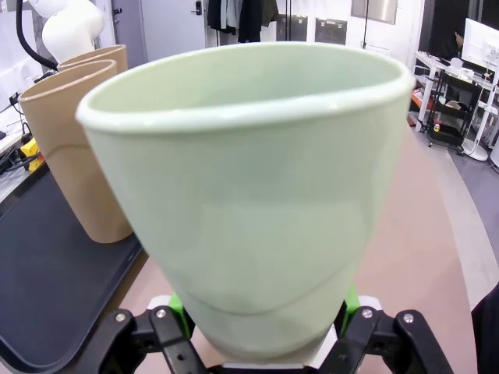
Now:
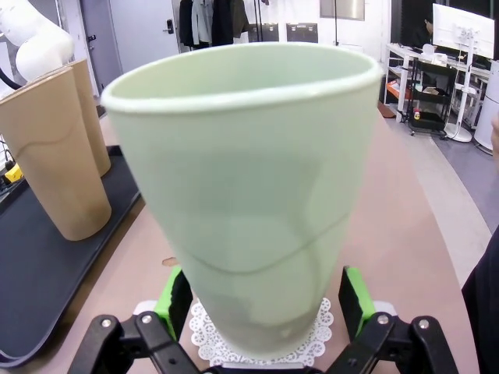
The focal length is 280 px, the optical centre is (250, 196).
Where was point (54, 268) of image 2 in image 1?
[80, 272]
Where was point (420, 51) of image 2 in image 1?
[448, 64]
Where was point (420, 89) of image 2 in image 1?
[443, 102]
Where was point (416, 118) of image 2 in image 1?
[436, 130]
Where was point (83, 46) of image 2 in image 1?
[108, 18]
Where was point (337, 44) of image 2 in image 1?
[364, 44]
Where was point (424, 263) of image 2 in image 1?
[445, 305]
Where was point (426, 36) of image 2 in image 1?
[455, 48]
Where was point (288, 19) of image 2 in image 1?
[318, 13]
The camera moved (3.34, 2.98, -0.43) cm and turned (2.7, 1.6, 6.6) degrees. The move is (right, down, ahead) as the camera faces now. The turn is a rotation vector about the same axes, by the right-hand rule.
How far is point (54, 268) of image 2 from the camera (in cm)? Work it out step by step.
Same point in image 1: (80, 272)
Lens distortion: too large to triangulate
Estimated depth: about 21.8 cm
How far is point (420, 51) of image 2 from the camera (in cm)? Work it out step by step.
Same point in image 1: (448, 64)
Lens distortion: too large to triangulate
Estimated depth: about 222.9 cm
